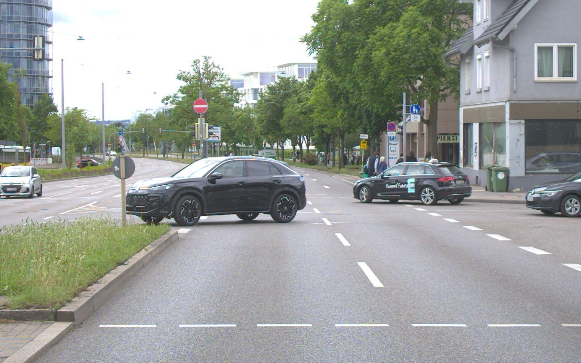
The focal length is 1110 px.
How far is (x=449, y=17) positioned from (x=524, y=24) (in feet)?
55.0

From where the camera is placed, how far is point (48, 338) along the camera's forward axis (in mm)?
9169

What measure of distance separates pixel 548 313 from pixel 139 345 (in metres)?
4.30

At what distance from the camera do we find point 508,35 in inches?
1688

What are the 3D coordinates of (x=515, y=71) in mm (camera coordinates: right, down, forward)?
(9040, -4378, 44322)

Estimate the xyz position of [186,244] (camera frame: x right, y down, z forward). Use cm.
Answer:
(-178, 108, 1892)

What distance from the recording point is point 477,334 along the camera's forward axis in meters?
9.73

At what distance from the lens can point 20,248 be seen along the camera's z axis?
44.4 feet

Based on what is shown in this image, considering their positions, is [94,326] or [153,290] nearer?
[94,326]

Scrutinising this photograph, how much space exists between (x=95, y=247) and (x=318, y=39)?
163 ft

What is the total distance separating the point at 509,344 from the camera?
30.4 ft

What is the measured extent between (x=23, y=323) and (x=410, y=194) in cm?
2783

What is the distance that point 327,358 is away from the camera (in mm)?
8615

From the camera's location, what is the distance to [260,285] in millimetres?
13168

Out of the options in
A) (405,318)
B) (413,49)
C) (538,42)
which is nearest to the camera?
(405,318)

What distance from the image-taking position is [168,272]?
1460 centimetres

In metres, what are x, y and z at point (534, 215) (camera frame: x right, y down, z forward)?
(6.73, 0.92, 30.49)

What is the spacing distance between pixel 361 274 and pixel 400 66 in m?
44.6

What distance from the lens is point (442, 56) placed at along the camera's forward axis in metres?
57.8

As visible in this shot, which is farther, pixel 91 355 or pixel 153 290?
pixel 153 290

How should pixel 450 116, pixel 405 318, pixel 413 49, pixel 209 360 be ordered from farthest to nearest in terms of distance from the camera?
pixel 450 116 → pixel 413 49 → pixel 405 318 → pixel 209 360

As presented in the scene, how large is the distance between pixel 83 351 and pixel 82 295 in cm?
206

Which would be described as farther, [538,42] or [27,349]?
[538,42]
